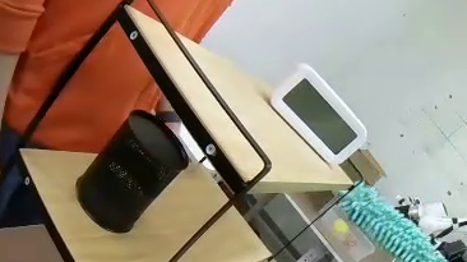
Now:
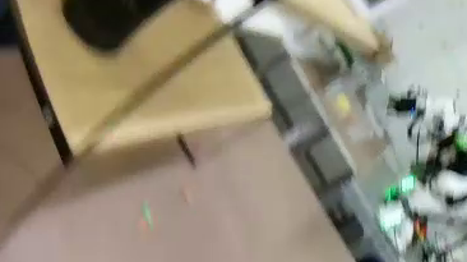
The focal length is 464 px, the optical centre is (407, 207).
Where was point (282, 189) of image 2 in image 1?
out of view
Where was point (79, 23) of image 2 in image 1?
[94, 207]
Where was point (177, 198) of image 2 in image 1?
out of view
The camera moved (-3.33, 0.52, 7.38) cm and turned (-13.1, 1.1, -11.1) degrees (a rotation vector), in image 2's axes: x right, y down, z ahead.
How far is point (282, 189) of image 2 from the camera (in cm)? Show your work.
In image 1: out of view, so can't triangulate
Depth ≈ 92.9 cm
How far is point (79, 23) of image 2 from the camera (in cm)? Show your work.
In image 1: (94, 207)
Lens distortion: too large to triangulate
Depth ≈ 28.6 cm
